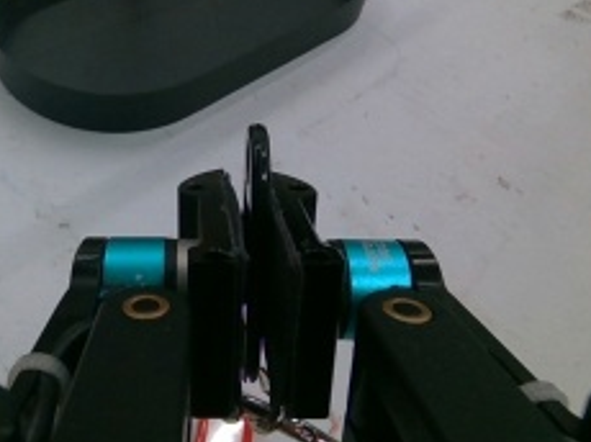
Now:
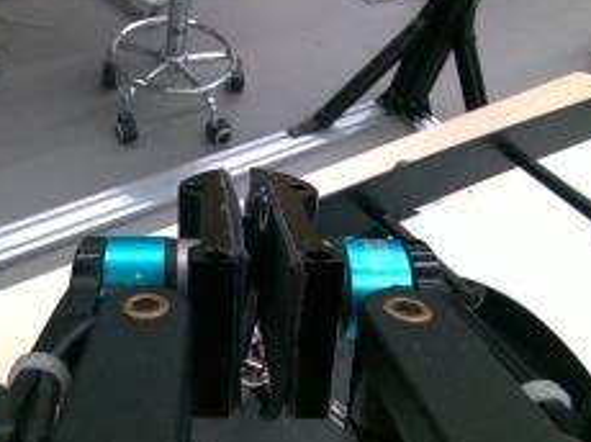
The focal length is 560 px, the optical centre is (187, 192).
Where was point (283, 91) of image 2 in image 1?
out of view
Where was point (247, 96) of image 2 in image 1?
out of view
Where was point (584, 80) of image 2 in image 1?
out of view
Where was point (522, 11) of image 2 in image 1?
out of view
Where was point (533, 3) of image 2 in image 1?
out of view
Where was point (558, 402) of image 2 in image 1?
on the gripper
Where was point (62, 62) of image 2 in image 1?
out of view
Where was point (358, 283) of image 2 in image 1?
on the gripper
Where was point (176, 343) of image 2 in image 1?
on the gripper
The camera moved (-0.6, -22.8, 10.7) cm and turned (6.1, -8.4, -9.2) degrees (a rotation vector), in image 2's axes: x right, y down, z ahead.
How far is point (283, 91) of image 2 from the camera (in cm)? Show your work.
In image 1: out of view, so can't triangulate
Depth ≈ 157.5 cm
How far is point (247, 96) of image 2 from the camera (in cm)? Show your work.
In image 1: out of view, so can't triangulate
Depth ≈ 154.5 cm
